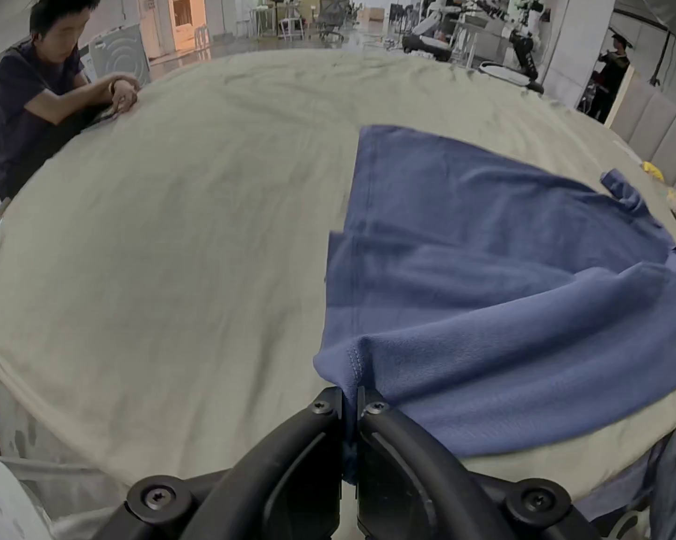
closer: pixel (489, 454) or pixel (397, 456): Pixel (397, 456).
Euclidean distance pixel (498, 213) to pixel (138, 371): 0.315 metres.
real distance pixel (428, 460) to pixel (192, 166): 0.326 metres.
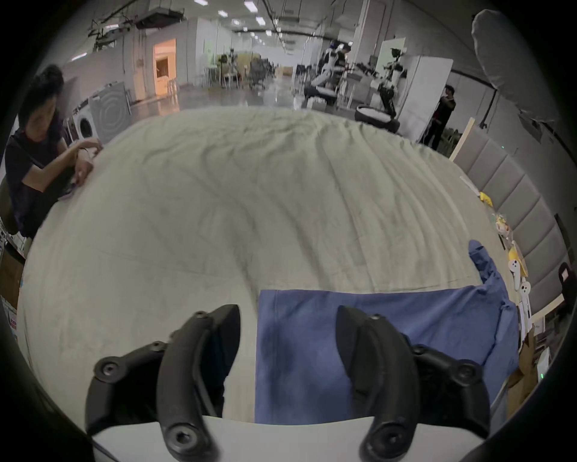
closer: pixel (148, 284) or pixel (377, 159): Pixel (148, 284).
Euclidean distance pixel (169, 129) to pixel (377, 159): 0.662 metres.
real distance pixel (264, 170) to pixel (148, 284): 0.257 metres.
